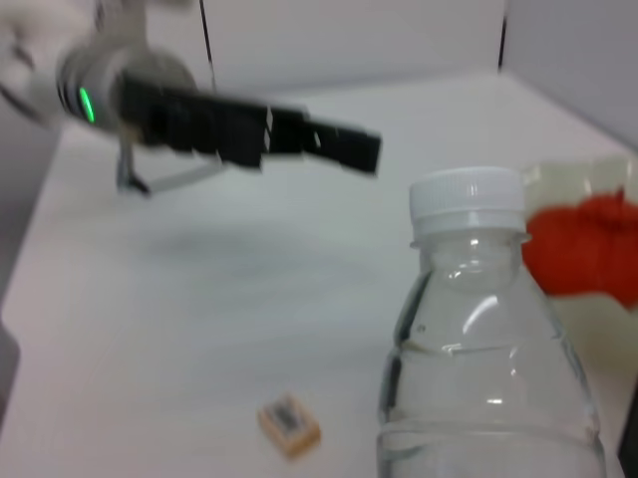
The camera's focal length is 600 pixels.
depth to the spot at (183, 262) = 49.3 centimeters.
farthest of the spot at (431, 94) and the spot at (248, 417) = The spot at (431, 94).
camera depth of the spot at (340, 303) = 44.1 centimeters.
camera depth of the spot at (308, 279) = 46.8 centimeters.
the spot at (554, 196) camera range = 48.4 centimeters.
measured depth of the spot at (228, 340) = 41.2 centimeters.
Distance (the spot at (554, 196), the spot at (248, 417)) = 29.6 centimeters.
